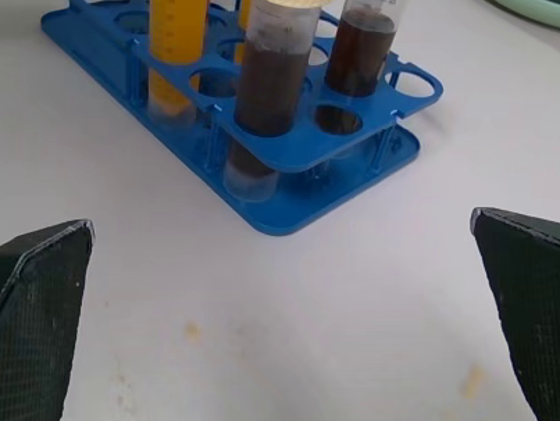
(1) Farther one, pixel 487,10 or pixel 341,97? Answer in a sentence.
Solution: Pixel 487,10 sits farther back.
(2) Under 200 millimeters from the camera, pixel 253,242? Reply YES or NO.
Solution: NO
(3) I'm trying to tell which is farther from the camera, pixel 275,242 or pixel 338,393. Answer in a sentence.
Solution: Pixel 275,242 is the more distant one.
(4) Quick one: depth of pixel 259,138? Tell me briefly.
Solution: Around 251 millimeters.
